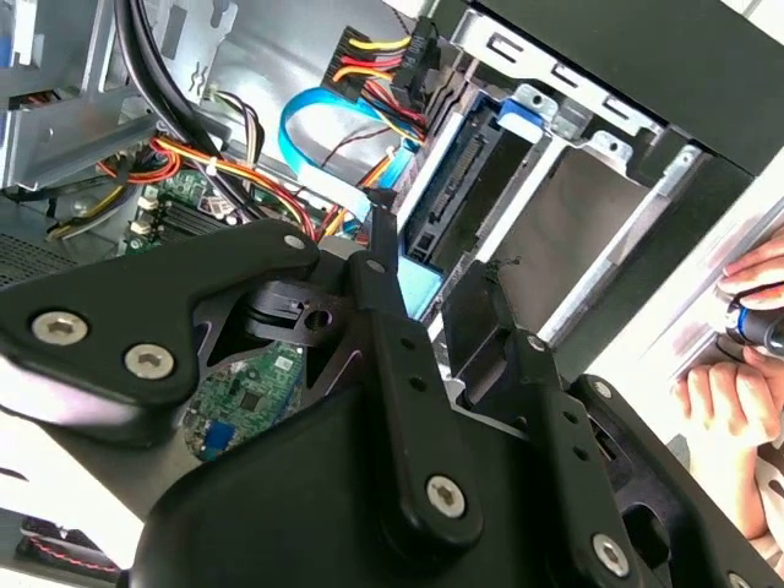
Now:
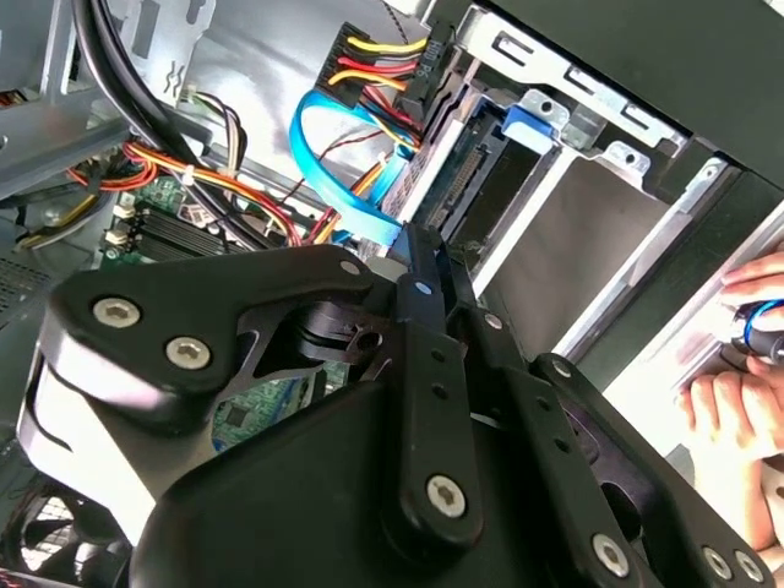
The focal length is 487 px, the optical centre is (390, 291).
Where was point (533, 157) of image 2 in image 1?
[526, 146]
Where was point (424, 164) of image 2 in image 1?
[427, 155]
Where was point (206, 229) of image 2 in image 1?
[224, 220]
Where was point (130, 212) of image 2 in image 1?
[153, 204]
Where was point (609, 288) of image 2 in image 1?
[596, 266]
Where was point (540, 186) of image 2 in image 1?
[533, 173]
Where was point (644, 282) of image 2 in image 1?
[629, 260]
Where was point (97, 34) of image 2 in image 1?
[134, 34]
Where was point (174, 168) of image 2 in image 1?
[198, 159]
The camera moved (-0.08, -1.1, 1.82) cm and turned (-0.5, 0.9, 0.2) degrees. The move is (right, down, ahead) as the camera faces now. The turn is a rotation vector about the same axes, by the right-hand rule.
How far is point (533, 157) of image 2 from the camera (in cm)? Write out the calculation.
Same point in image 1: (526, 146)
Lens distortion: small
Without the rotation = (526, 146) rotated by (0.5, -0.9, -0.2) degrees = (518, 142)
Parallax in x = 518 - 533 = -15 px
Pixels from centre = 518 - 390 = 128 px
Depth = (focal length · move right - pixels from centre · move ahead) / parallax = (487 · (-0.08) - 128 · 1.82) / (-15) = (-38.96 - 232.96) / (-15) = -271.92 / (-15) = 18.1 cm
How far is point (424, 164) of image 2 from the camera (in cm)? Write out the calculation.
Same point in image 1: (427, 155)
Lens distortion: small
Without the rotation = (427, 155) rotated by (0.5, -0.9, -0.2) degrees = (419, 150)
Parallax in y = 150 - 164 = -14 px
Pixels from centre = 150 - 291 = -141 px
Depth = (focal length · move down - pixels from centre · move ahead) / parallax = (487 · (-1.1) - (-141) · 1.82) / (-14) = (-535.7 - (-256.62)) / (-14) = -279.08 / (-14) = 19.9 cm
